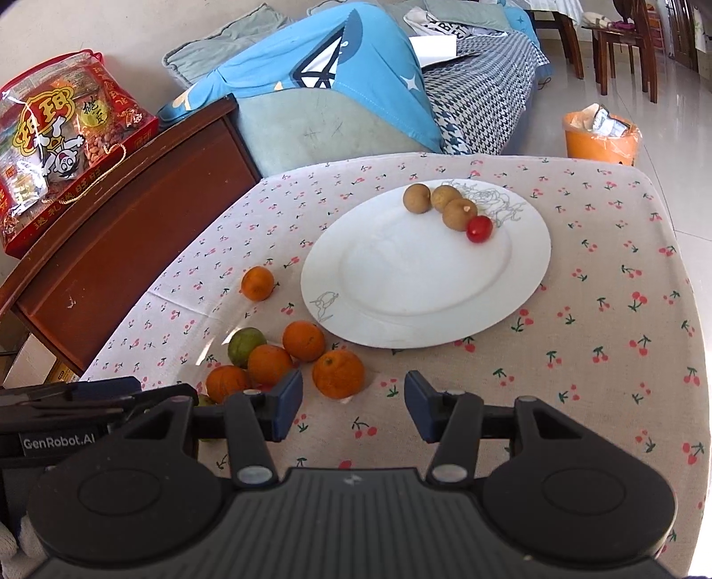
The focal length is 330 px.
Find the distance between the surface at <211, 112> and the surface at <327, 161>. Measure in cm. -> 20.9 centimeters
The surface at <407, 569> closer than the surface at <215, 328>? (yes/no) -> yes
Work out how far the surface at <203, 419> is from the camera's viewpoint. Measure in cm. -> 8.2 centimeters
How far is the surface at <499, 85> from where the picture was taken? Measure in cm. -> 66.3 centimeters
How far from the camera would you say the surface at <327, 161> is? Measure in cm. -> 47.2 centimeters
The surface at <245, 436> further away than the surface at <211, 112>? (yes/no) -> no
